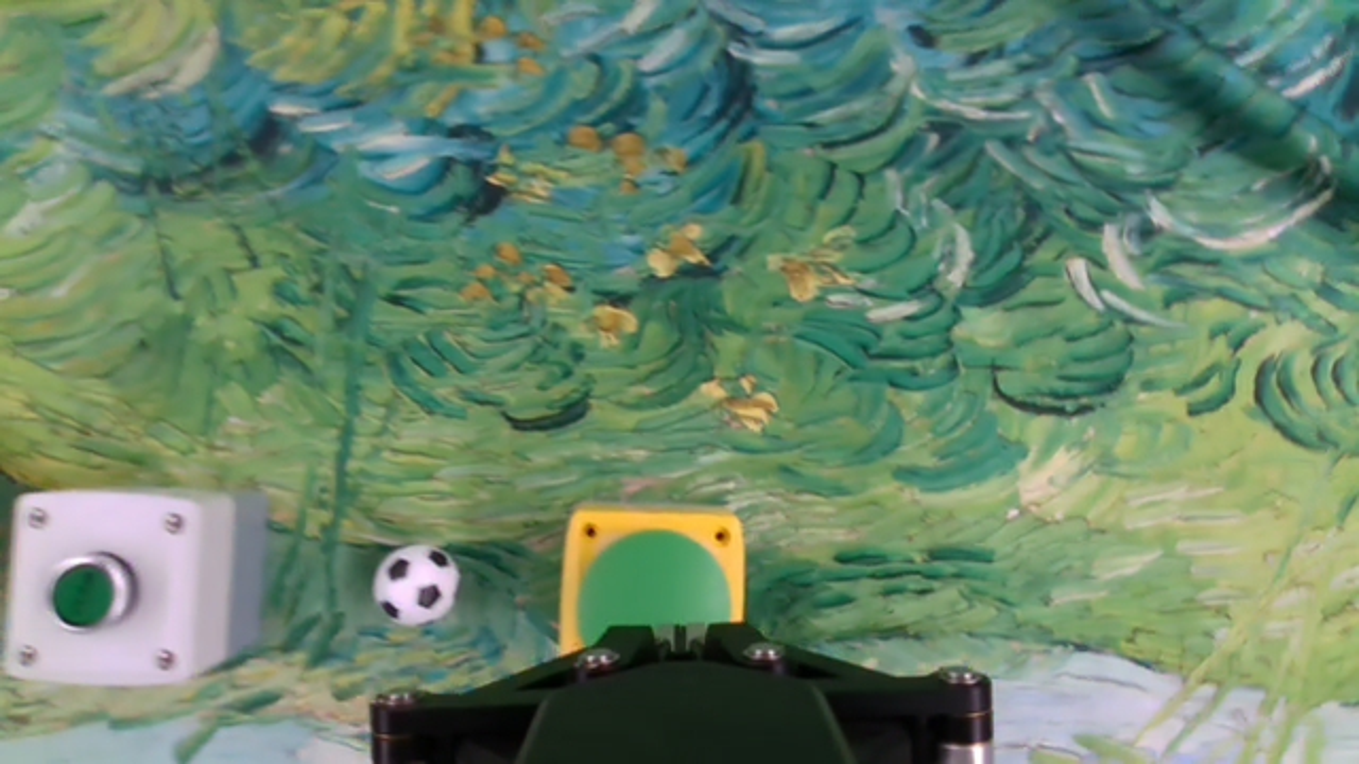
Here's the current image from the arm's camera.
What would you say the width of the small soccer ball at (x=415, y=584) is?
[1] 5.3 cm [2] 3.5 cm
[2]
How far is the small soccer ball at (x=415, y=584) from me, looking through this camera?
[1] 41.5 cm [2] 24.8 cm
[1]
